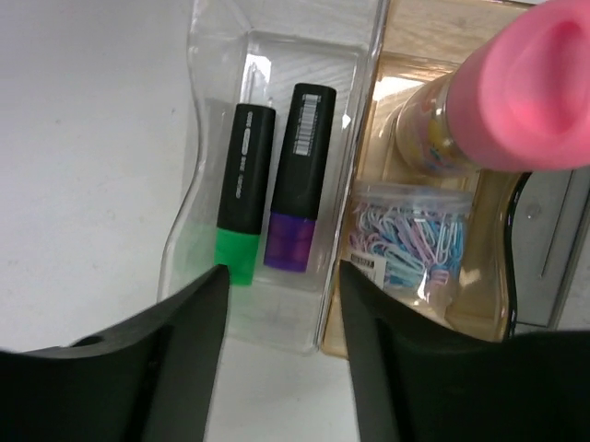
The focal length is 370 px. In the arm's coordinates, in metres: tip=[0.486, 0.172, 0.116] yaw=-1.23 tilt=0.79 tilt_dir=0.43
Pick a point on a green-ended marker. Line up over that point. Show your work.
Green-ended marker: pixel (243, 190)
Spot straight below the gripper: (297, 249)
Gap right in the picture ≈ -0.028 m
Gap up in the picture ≈ 0.033 m
Picture right, in the arm's axes = (cos(yaw), sin(yaw)) = (cos(-1.23), sin(-1.23)) = (0.334, -0.942)
Picture up, in the arm's axes = (-sin(yaw), cos(yaw)) = (0.942, 0.334)
Move = gap right * picture right + gap up * picture up = -0.028 * (0.334, -0.942) + 0.033 * (0.942, 0.334) = (0.022, 0.037) m
New position = tip + move = (0.486, 0.172) + (0.022, 0.037) = (0.508, 0.209) m
Length of the move = sqrt(0.022^2 + 0.037^2) = 0.043 m
Lined up already (within 0.02 m)? 0.043 >= 0.02, so no
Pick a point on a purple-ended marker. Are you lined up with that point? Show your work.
Purple-ended marker: pixel (300, 175)
Spot straight below the gripper: (297, 249)
Gap right in the picture ≈ 0.002 m
Gap up in the picture ≈ 0.041 m
Picture right, in the arm's axes = (cos(yaw), sin(yaw)) = (cos(-1.23), sin(-1.23)) = (0.334, -0.942)
Picture up, in the arm's axes = (-sin(yaw), cos(yaw)) = (0.942, 0.334)
Move = gap right * picture right + gap up * picture up = 0.002 * (0.334, -0.942) + 0.041 * (0.942, 0.334) = (0.039, 0.012) m
New position = tip + move = (0.486, 0.172) + (0.039, 0.012) = (0.525, 0.184) m
Length of the move = sqrt(0.039^2 + 0.012^2) = 0.041 m
Lined up (within 0.02 m)? 0.041 >= 0.02, so no
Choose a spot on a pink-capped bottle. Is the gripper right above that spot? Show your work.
Pink-capped bottle: pixel (525, 92)
Spot straight below the gripper: (297, 249)
Gap right in the picture ≈ 0.066 m
Gap up in the picture ≈ 0.054 m
Picture right, in the arm's axes = (cos(yaw), sin(yaw)) = (cos(-1.23), sin(-1.23)) = (0.334, -0.942)
Picture up, in the arm's axes = (-sin(yaw), cos(yaw)) = (0.942, 0.334)
Move = gap right * picture right + gap up * picture up = 0.066 * (0.334, -0.942) + 0.054 * (0.942, 0.334) = (0.073, -0.044) m
New position = tip + move = (0.486, 0.172) + (0.073, -0.044) = (0.559, 0.128) m
Length of the move = sqrt(0.073^2 + (-0.044)^2) = 0.085 m
Lined up (within 0.02 m)? 0.085 >= 0.02, so no
